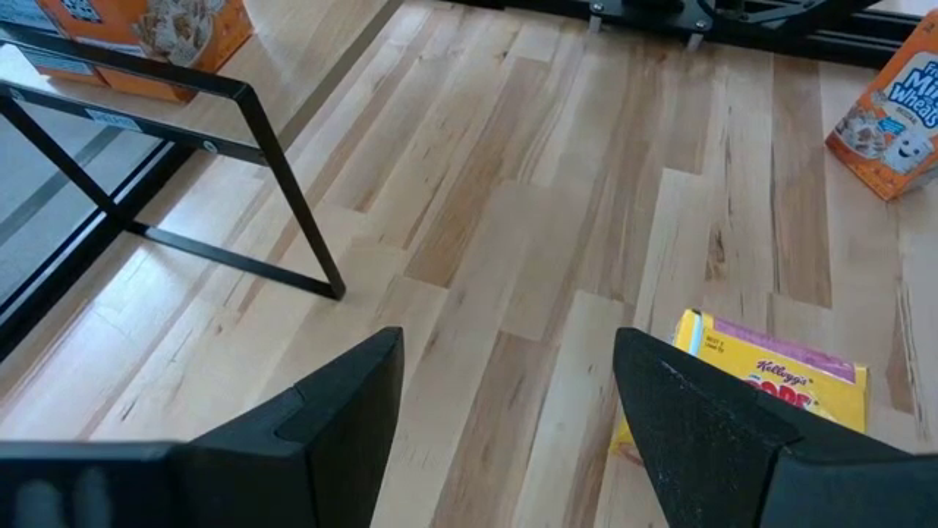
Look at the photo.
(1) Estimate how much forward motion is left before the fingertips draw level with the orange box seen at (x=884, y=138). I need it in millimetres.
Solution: Roughly 291 millimeters.
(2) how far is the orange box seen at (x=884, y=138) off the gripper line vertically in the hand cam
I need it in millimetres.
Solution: Up: 25 millimeters.
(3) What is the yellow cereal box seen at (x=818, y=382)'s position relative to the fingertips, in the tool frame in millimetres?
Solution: Right: 124 millimeters, down: 48 millimeters, forward: 60 millimeters.
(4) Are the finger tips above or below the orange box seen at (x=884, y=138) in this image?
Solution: Below.
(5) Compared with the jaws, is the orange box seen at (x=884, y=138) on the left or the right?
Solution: Right.
